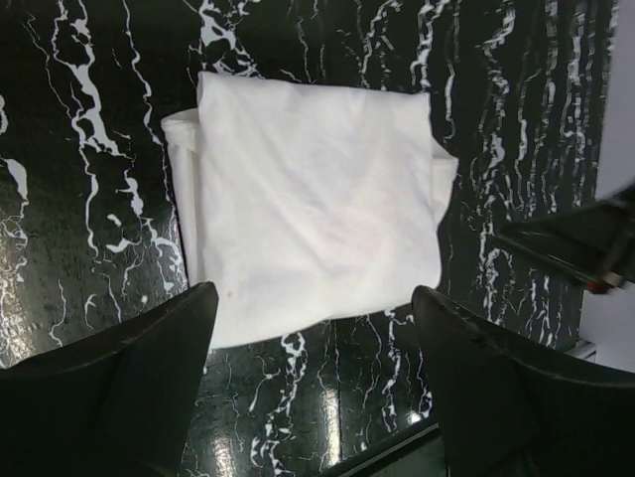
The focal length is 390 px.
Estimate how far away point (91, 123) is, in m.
0.272
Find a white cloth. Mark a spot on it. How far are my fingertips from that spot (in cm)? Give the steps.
Where the fingertips would meet: pixel (314, 292), depth ≈ 14.9 cm
White cloth: pixel (314, 189), depth ≈ 33.2 cm
Forward = object depth - fingertip depth = 33.2 - 14.9 = 18.3 cm
Right of the fingertips ≈ -0.2 cm
Down from the fingertips ≈ -6.5 cm
Distance = sqrt(forward^2 + right^2 + down^2) = sqrt(18.3^2 + (-0.2)^2 + (-6.5)^2) = 19.4 cm
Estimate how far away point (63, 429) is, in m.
0.061
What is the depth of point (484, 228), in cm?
50.9
